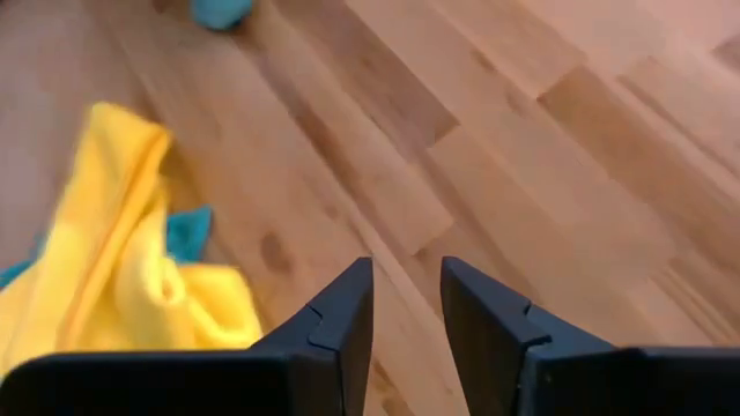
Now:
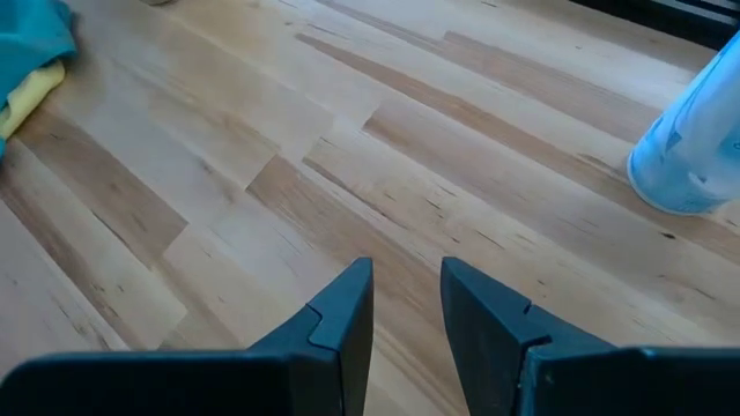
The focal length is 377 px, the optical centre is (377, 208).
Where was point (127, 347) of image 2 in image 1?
[381, 241]
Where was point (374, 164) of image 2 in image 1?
[723, 104]
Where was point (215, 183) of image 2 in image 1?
[496, 83]
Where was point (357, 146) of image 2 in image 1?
[701, 76]
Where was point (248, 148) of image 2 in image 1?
[542, 49]
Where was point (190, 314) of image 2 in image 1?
[457, 226]
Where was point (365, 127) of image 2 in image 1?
[717, 53]
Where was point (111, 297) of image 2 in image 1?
[363, 184]
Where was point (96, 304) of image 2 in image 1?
[346, 187]
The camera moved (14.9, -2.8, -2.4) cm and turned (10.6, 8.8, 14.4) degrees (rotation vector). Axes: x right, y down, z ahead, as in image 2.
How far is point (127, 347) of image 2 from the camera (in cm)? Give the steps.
Match in image 1: (381, 241)
Lens distortion: small
With the camera's turn undone = (381, 241) rotated by (-10.6, -8.8, -14.4) degrees = (340, 319)
Shift in x = 340 - 127 = 213 px
Pixels from centre = 340 - 377 = -37 px
Depth = (focal length · move right - pixels from centre · move ahead) / shift = (377 · 14.9 - (-37) · (-2.4)) / 213 = (5617.3 - 88.8) / 213 = 5528.5 / 213 = 26.0 cm
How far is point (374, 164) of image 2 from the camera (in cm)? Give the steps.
Match in image 1: (723, 104)
Lens distortion: small
With the camera's turn undone = (723, 104) rotated by (-10.6, -8.8, -14.4) degrees = (595, 120)
Shift in x = 595 - 374 = 221 px
Pixels from centre = 595 - 377 = 218 px
Depth = (focal length · move right - pixels from centre · move ahead) / shift = (377 · 14.9 - 218 · (-2.4)) / 221 = (5617.3 - (-523.2)) / 221 = 6140.5 / 221 = 27.8 cm
